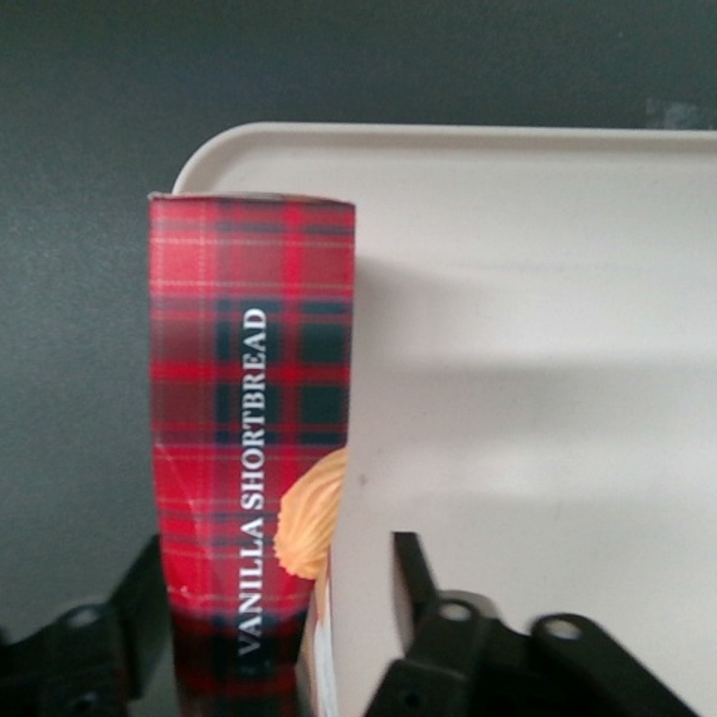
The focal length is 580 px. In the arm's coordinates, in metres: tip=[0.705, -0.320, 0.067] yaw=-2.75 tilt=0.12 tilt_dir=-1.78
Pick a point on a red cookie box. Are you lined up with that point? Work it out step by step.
Red cookie box: pixel (251, 435)
Where the gripper would land: (279, 551)
Gap right in the picture ≈ -0.005 m
Gap up in the picture ≈ 0.043 m
Picture right, in the arm's axes = (cos(yaw), sin(yaw)) = (cos(-2.75), sin(-2.75)) = (-0.924, -0.382)
Picture up, in the arm's axes = (-sin(yaw), cos(yaw)) = (0.382, -0.924)
Move = gap right × picture right + gap up × picture up = -0.005 × (-0.924, -0.382) + 0.043 × (0.382, -0.924) = (0.021, -0.038) m
Target = tip + move = (0.705, -0.320) + (0.021, -0.038) = (0.726, -0.358) m
Length of the move = √(0.021² + (-0.038)²) = 0.043 m
Lined up (within 0.02 m)? 0.043 ≥ 0.02, so no
